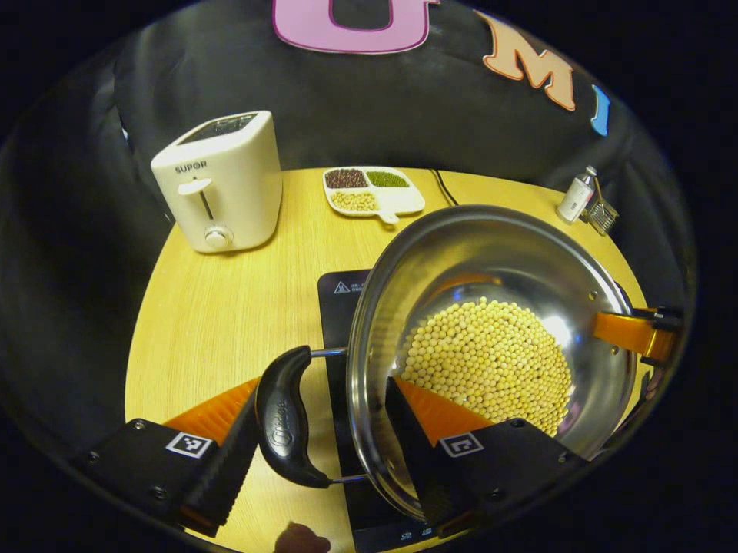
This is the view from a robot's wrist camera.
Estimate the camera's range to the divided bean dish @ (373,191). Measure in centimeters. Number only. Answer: 37.3
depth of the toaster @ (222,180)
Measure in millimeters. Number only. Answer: 199
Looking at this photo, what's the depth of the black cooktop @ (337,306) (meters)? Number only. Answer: 0.204
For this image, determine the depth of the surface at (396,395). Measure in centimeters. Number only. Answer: 12.4
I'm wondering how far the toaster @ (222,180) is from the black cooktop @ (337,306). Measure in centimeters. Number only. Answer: 18.6
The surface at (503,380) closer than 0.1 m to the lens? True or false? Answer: false
